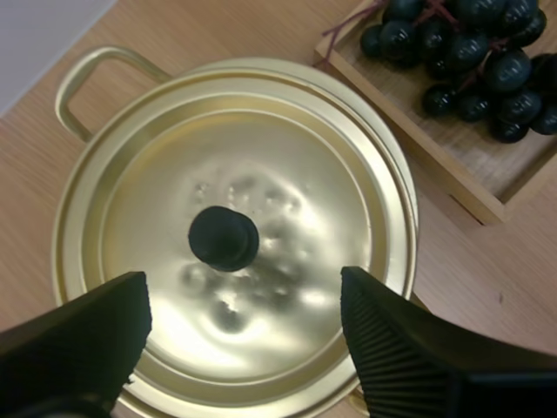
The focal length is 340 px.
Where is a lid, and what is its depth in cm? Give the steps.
Pixel: (287, 173)
Opposite edges: (53, 237), (415, 237)
Apparent size = 415 - 53 = 362 px
Real size: about 17.3 cm
Distance = focal length * real size / apparent size = 340 * 17.3 / 362 = 16.2 cm
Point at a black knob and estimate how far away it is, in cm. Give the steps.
Pixel: (224, 238)
Opposite edges: (212, 268), (234, 212)
Apparent size = sqrt((234 - 212)^2 + (268 - 212)^2) = 60 px
Real size: about 2.4 cm
Distance = focal length * real size / apparent size = 340 * 2.4 / 60 = 13.6 cm
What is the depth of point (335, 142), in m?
0.17
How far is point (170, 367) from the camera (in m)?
0.16
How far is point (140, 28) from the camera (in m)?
0.25
